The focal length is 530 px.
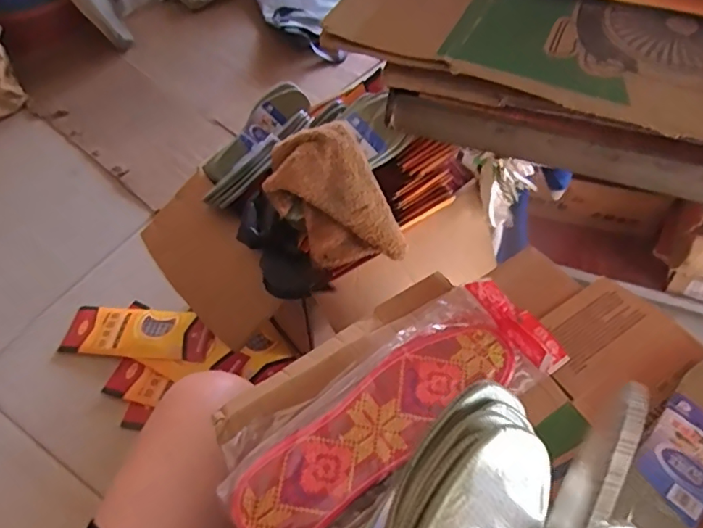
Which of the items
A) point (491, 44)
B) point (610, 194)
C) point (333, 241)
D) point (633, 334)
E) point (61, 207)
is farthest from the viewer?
point (61, 207)

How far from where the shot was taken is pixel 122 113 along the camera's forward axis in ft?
4.714

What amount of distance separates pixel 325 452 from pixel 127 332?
735mm

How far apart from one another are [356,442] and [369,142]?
460 mm

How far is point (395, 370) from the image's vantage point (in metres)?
0.441

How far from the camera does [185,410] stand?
51.7 centimetres

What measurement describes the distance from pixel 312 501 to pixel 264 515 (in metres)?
0.035

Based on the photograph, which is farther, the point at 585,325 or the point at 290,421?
the point at 585,325

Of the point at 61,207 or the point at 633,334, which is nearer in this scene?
the point at 633,334

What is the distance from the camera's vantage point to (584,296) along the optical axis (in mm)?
523

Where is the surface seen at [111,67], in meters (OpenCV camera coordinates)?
(-0.675, -0.553, 1.493)

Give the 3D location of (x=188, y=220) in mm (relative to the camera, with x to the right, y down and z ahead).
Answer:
(-277, -74, 899)

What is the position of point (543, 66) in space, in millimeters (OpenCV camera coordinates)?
(109, -112, 300)

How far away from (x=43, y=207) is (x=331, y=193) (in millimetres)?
957

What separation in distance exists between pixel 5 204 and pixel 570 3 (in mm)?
1360

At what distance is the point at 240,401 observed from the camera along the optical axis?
434mm

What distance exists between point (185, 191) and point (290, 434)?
0.594m

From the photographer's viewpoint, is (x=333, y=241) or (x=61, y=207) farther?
(x=61, y=207)

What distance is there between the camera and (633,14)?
320 millimetres

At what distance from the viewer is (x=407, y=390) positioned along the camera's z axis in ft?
1.432

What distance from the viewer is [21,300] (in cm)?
112.0

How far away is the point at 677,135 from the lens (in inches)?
10.59

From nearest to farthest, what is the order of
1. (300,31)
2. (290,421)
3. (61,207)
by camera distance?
(290,421)
(61,207)
(300,31)
